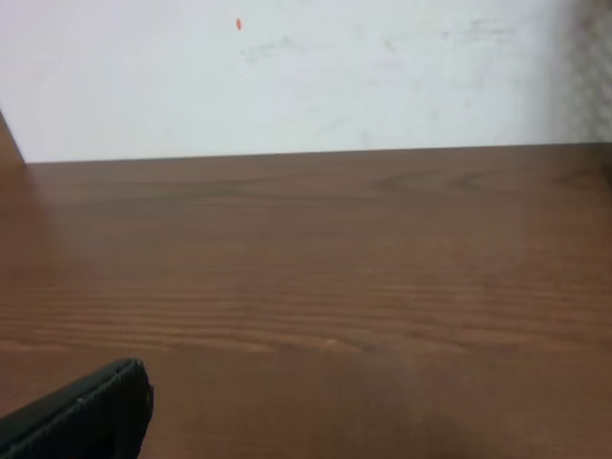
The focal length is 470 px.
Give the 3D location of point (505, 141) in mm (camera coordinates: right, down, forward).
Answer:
(259, -115, 575)

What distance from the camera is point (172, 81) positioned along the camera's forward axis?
621 mm

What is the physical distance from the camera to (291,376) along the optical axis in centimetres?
31.2

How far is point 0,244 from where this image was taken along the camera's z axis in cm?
52.4

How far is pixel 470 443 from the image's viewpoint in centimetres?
24.9

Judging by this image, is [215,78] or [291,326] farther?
[215,78]

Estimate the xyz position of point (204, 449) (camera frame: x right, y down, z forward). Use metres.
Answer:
(-0.057, 0.126, 0.277)

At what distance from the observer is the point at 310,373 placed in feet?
1.024

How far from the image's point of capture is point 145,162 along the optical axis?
677 millimetres

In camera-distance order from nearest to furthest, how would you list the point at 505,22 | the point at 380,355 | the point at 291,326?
the point at 380,355 < the point at 291,326 < the point at 505,22

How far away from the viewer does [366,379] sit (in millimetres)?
299

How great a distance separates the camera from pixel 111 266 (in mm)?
459

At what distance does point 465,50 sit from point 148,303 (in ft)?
1.429

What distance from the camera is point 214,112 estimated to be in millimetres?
632

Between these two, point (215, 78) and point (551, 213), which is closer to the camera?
point (551, 213)

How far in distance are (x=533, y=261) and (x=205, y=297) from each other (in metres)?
0.276

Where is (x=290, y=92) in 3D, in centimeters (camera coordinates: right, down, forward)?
(-1.8, -17.4, 59.7)

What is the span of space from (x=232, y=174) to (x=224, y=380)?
0.337 meters

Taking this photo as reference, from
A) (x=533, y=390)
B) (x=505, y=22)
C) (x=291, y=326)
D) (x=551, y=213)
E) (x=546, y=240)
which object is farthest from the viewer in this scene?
(x=505, y=22)

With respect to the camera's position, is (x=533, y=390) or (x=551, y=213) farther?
(x=551, y=213)

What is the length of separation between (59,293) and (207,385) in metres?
0.194

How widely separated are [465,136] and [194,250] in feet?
1.188

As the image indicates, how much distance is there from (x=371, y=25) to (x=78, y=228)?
1.304 feet
